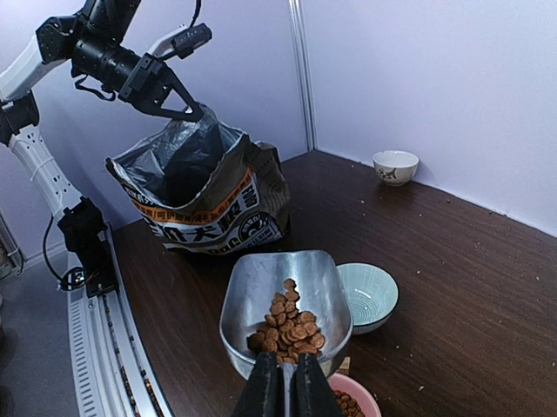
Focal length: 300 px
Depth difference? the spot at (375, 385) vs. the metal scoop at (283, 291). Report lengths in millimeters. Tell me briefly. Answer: The spot at (375, 385) is farther by 136 mm.
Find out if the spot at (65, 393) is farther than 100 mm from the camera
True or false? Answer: true
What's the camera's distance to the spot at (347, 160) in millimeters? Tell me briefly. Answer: Approximately 895 mm.
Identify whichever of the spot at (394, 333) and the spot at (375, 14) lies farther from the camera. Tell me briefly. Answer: That would be the spot at (375, 14).
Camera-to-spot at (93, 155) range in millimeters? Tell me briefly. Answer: Estimated at 653 mm.
